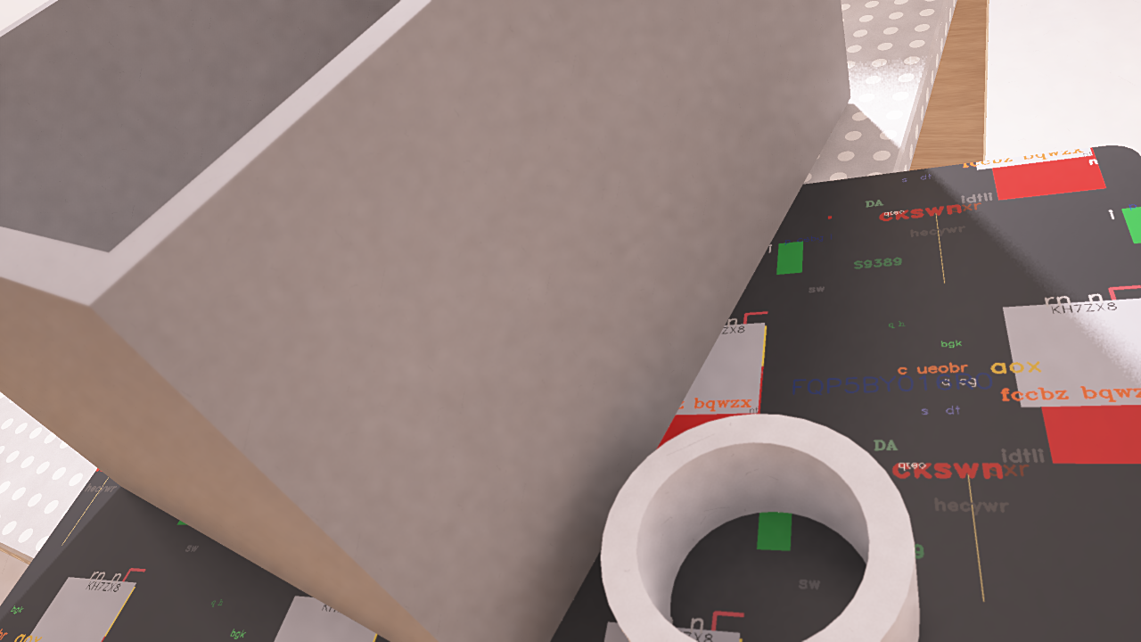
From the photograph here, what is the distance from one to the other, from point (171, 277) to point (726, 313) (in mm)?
282

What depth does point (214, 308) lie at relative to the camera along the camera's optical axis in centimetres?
17.6

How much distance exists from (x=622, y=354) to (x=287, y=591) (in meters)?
0.198

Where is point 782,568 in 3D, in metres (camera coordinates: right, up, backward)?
(0.080, -0.094, -0.303)

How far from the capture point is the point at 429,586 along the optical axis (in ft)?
0.819

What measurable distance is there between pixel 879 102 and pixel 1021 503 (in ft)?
0.931

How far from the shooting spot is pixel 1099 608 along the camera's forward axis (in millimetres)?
259

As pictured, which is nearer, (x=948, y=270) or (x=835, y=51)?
(x=948, y=270)

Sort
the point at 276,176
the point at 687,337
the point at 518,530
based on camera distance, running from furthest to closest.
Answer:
the point at 687,337 > the point at 518,530 > the point at 276,176

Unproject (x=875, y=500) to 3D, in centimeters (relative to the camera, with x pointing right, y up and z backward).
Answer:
(9.9, -5.8, -25.8)

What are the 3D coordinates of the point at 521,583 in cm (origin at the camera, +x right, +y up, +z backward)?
(-1.8, -9.6, -29.1)

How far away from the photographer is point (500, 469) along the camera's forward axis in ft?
0.884

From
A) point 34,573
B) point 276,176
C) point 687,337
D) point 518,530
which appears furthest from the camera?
point 34,573

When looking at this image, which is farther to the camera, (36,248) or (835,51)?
(835,51)

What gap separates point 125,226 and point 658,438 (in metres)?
0.310

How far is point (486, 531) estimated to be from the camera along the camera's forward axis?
0.882ft

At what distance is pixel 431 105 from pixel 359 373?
7.5 centimetres

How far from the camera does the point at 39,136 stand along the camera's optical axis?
0.395m

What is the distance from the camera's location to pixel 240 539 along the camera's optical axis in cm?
34.0

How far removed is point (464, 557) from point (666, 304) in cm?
14.2

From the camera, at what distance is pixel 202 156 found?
1.520 ft

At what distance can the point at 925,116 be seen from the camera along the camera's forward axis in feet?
2.513
